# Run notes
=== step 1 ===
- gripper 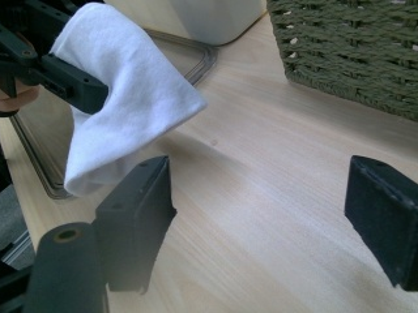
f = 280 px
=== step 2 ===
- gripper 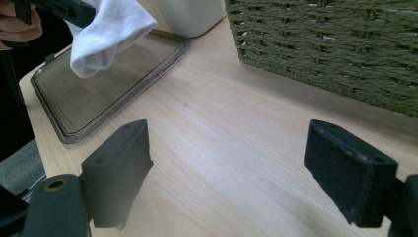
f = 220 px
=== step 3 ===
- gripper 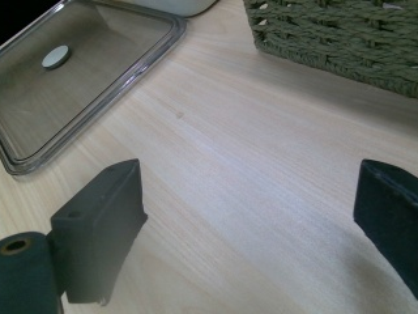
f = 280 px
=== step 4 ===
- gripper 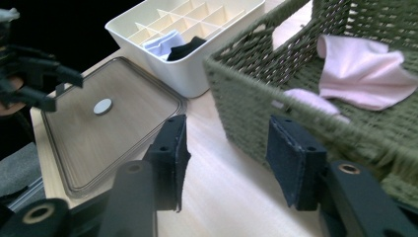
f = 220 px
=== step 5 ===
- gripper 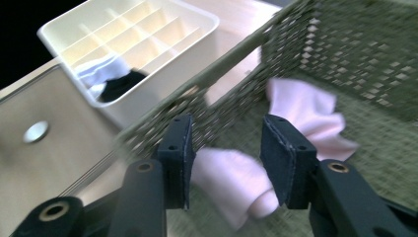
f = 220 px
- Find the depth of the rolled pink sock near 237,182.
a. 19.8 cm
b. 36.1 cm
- a.
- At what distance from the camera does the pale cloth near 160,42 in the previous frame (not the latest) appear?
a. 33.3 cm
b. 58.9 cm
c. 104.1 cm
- a.
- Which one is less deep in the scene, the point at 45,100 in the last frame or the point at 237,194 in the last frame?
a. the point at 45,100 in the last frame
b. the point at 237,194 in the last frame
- b.
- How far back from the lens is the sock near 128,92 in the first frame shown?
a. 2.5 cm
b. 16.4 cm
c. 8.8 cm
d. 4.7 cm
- b.
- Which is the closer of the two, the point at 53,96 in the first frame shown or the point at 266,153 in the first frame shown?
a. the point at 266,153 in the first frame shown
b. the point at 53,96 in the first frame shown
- a.
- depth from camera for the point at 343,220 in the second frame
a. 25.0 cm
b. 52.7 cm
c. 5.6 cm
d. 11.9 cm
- d.
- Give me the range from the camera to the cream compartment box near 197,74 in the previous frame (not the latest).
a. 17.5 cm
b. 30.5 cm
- b.
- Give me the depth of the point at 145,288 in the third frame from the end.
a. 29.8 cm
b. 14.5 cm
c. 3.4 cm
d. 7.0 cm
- b.
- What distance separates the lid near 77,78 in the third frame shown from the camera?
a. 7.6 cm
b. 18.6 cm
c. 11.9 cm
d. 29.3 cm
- d.
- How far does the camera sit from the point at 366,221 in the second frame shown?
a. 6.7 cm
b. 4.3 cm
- a.
